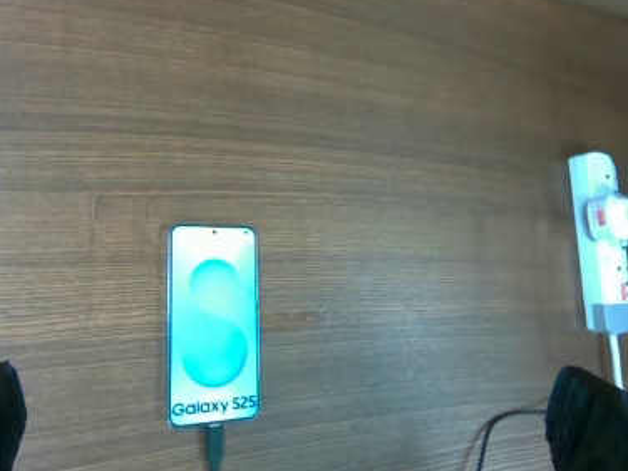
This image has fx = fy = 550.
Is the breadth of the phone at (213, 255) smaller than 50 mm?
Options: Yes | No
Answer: No
